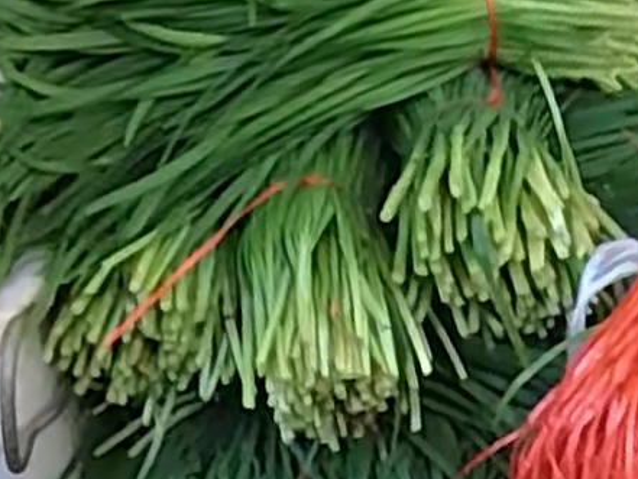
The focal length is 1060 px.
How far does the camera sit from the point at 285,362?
23.51 inches

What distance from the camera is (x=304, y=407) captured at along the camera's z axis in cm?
63.1

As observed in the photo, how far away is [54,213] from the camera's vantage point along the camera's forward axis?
0.660 metres

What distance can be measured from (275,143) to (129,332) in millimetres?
150

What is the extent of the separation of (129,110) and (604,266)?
301 mm

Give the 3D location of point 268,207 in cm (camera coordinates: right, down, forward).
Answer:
(-3.1, -1.9, 67.0)

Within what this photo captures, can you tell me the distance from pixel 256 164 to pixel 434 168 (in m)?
0.128

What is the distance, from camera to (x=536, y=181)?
62.1 cm

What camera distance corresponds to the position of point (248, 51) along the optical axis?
2.206 feet

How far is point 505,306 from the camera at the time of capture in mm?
636

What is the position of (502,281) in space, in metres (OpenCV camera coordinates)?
(0.109, 0.025, 0.628)

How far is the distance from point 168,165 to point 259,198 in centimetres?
6.1

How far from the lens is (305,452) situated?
2.272 ft

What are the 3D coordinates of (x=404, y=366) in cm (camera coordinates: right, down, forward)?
(5.1, 7.7, 63.3)

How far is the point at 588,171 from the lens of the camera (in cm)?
73.5

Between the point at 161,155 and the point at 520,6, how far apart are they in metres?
0.252

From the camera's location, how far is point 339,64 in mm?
683
